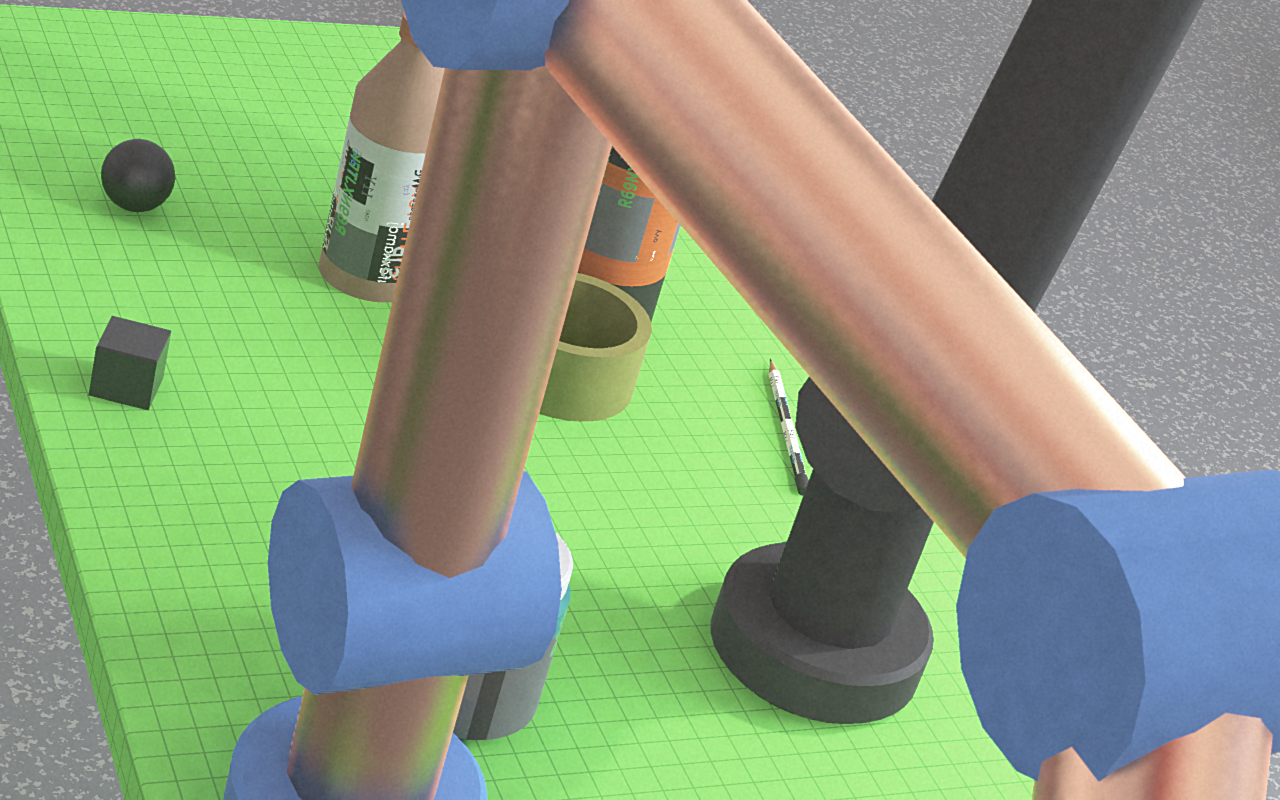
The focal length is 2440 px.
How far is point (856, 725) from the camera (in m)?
1.305
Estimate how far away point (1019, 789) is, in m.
1.296
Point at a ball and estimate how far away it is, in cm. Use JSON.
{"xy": [138, 175], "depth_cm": 151.6}
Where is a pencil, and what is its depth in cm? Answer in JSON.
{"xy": [788, 429], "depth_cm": 151.5}
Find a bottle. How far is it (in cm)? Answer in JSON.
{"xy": [380, 172], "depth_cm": 147.9}
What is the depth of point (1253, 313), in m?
3.210
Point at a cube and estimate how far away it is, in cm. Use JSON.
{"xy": [129, 362], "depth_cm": 136.0}
